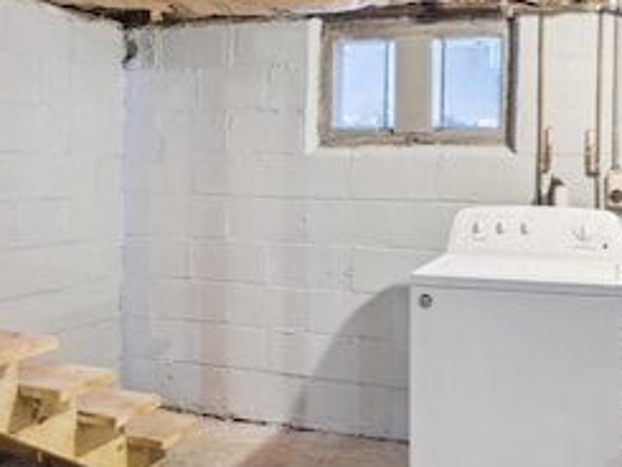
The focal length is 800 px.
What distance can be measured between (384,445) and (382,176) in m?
1.17

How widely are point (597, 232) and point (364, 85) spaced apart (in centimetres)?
123

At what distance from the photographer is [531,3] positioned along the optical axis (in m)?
3.17

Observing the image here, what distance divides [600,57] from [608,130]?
30cm

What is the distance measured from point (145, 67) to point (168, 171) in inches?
20.5

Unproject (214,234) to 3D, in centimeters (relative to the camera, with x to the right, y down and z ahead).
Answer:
(-45, -1, 382)

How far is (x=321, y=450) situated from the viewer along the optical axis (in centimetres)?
354

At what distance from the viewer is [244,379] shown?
152 inches

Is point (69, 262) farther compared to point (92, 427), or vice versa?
point (69, 262)

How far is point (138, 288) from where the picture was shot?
13.1ft

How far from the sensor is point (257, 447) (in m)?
3.57

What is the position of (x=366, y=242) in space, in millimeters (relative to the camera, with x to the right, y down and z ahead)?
(253, 29, 3566)

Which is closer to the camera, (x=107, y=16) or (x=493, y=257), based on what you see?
(x=493, y=257)

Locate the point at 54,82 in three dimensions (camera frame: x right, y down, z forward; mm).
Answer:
(-1112, -665, 3450)

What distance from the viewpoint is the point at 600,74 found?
3.15 m

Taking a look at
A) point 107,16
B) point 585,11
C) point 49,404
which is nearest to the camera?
point 49,404

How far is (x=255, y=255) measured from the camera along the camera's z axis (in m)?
3.76

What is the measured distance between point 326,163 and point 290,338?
826 millimetres

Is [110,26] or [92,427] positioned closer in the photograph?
[92,427]

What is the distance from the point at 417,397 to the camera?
2.64m

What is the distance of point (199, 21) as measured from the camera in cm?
370

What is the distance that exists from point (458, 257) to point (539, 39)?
40.2 inches

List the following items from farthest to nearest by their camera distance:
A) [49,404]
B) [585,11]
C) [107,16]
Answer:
1. [107,16]
2. [585,11]
3. [49,404]
